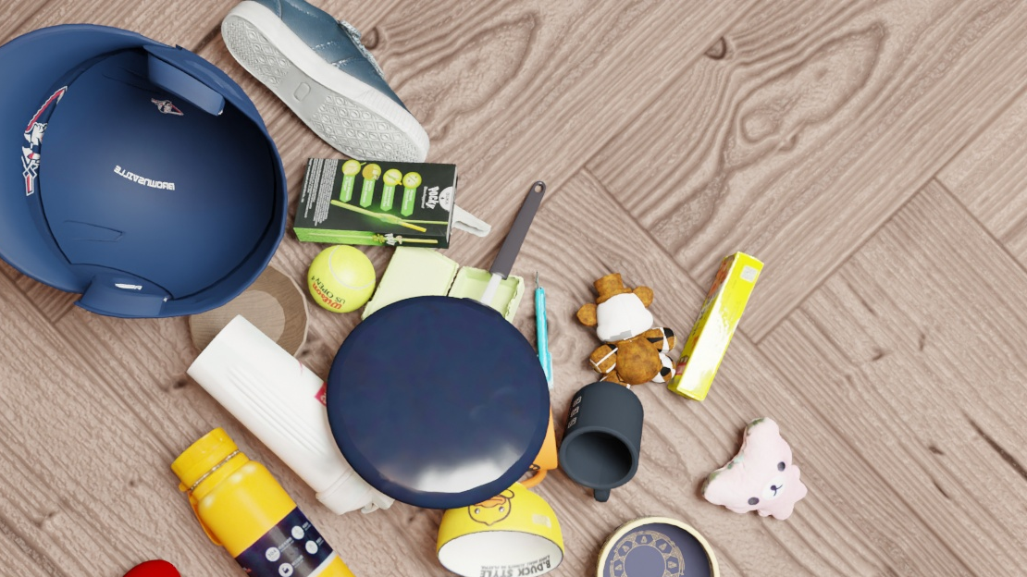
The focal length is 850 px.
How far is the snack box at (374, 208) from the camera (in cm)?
82.2
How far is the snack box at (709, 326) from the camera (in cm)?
83.1
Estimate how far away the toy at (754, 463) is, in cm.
82.1
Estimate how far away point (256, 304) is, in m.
0.82
